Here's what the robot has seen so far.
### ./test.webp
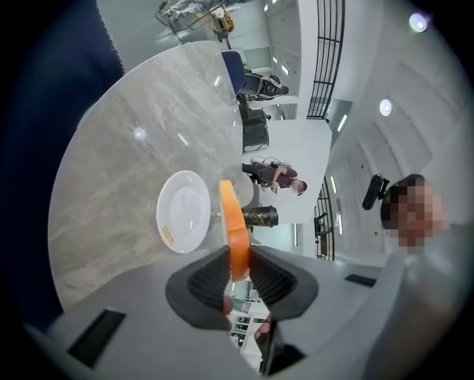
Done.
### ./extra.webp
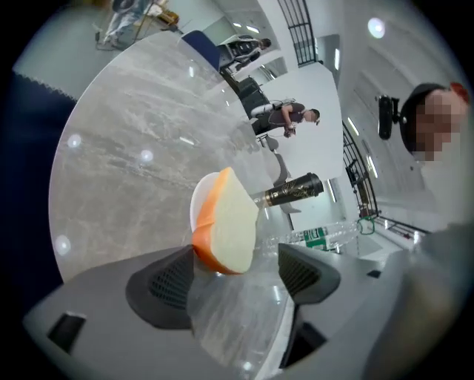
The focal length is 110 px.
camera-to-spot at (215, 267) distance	10 centimeters.
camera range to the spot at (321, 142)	234 centimeters.
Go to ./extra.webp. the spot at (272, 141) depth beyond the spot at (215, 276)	280 centimeters.
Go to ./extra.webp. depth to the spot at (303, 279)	5 centimeters.
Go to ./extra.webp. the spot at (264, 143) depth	299 centimeters.
